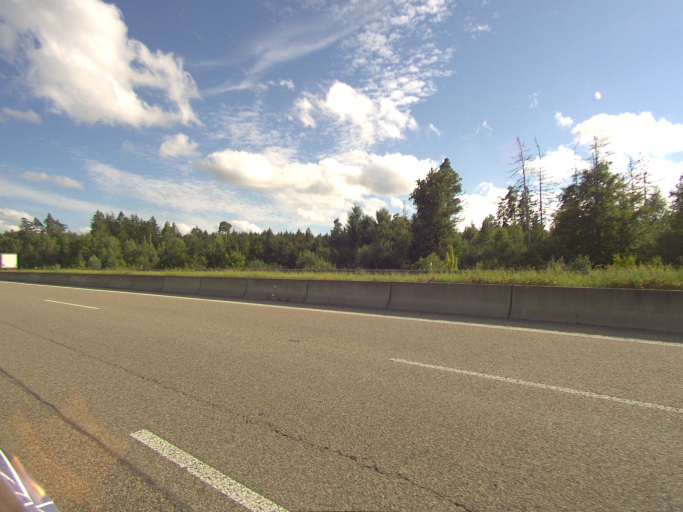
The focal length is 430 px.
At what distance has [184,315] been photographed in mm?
12036

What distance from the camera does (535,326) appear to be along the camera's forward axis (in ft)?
28.5

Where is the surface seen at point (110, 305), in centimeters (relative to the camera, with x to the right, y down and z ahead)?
(-835, 176, 1557)

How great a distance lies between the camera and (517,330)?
8.20m

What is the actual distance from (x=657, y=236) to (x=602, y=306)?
56742 millimetres

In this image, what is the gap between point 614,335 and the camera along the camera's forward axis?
7625mm

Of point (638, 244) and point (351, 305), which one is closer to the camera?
point (351, 305)

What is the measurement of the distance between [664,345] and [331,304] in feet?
29.0

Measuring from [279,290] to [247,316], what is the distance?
14.2 ft

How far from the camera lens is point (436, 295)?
11312 millimetres

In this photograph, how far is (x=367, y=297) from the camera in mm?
12861

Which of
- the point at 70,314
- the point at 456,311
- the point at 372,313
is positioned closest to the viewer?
the point at 456,311

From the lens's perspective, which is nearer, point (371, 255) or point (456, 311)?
point (456, 311)

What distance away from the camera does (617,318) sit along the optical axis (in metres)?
8.45

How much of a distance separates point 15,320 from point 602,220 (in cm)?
6819

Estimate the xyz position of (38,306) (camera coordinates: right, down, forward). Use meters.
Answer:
(-11.35, 1.83, 16.16)

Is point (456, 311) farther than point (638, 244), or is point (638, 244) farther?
point (638, 244)

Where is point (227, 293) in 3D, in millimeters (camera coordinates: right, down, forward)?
(-4701, 1509, 17690)

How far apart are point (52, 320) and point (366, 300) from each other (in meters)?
8.60

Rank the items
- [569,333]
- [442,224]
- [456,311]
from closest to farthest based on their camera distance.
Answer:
[569,333] < [456,311] < [442,224]

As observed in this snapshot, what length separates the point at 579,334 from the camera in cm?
774

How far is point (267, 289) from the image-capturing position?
1609 cm

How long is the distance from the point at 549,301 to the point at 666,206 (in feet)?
228
